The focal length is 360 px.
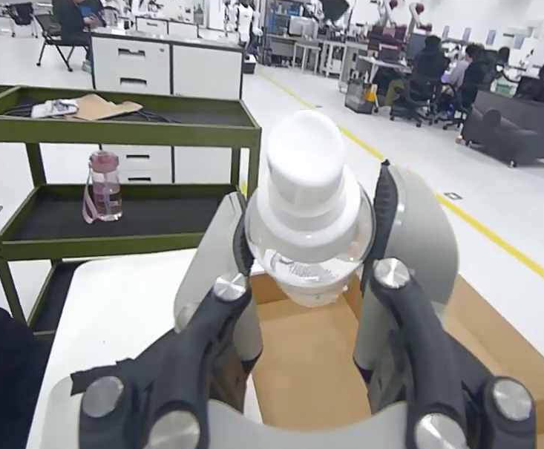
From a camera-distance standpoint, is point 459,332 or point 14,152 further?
point 14,152

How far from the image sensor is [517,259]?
5.604 feet

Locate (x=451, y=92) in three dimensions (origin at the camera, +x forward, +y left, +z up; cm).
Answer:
(388.8, -212.7, 159.2)

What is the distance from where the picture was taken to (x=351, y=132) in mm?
3364

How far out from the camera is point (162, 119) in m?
1.028

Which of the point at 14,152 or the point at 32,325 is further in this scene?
the point at 14,152

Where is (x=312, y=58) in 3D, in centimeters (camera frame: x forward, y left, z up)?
(581.4, -64.4, 284.9)

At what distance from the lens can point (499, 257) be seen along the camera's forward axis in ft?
5.650

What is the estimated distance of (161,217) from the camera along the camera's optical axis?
1.196m

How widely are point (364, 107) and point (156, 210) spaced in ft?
11.646

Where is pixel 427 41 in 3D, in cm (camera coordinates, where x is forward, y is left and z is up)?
(377.5, -179.5, 215.3)

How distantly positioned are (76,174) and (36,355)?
1693 mm

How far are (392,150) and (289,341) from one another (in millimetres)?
2819

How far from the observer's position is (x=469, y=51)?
358.9 centimetres

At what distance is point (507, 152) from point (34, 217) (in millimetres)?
3360

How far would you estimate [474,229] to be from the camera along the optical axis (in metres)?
1.949

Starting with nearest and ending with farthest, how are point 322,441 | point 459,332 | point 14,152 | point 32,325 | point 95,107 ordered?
point 322,441, point 459,332, point 95,107, point 32,325, point 14,152

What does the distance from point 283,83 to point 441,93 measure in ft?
7.362

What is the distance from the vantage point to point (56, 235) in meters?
1.069

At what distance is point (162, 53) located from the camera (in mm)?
1677

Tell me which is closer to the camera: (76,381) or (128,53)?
(76,381)

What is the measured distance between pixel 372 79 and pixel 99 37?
349.8 cm

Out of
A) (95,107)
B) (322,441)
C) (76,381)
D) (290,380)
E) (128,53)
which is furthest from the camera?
(128,53)
